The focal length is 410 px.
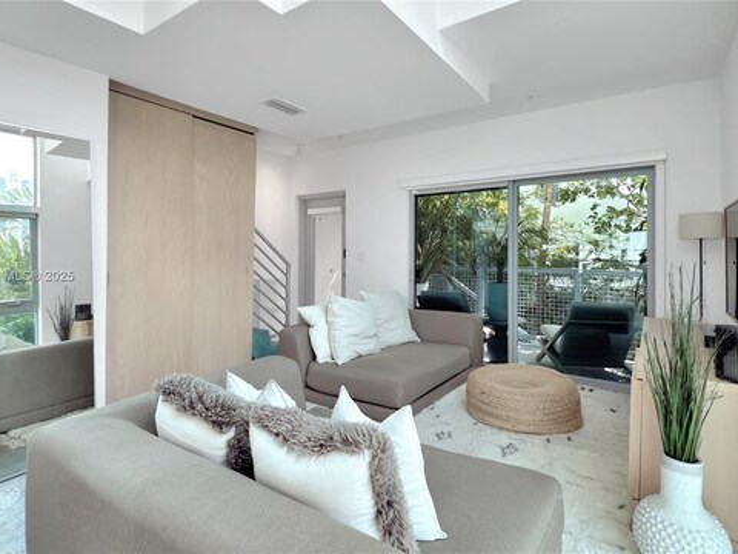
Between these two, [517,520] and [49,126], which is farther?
[49,126]

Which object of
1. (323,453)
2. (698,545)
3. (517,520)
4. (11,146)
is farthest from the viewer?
(11,146)

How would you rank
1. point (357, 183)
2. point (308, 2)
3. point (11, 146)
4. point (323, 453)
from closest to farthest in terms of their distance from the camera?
1. point (323, 453)
2. point (308, 2)
3. point (11, 146)
4. point (357, 183)

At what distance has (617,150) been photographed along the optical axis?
11.5ft

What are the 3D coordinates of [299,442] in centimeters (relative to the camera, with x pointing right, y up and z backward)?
(-16, -39, -97)

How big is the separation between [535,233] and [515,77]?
1462mm

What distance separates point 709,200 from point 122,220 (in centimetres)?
448

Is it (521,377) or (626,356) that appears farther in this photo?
(626,356)

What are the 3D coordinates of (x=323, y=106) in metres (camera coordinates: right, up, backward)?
(-0.37, 1.40, -3.40)

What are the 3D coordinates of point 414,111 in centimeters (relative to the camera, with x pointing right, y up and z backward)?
(39, 141, -353)

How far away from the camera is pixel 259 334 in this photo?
4704 mm

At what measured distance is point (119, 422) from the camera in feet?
4.24

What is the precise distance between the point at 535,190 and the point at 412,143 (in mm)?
1449

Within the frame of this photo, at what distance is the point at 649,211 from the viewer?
3491mm

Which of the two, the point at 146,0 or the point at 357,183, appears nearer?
the point at 146,0

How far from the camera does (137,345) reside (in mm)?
3171

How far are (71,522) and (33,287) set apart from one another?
192 centimetres

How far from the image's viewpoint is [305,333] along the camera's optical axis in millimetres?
3186

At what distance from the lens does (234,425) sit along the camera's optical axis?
1161mm

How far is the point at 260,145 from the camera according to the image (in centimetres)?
506

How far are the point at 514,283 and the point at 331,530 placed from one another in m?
3.66

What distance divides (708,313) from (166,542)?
389 centimetres

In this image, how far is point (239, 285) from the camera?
13.0ft
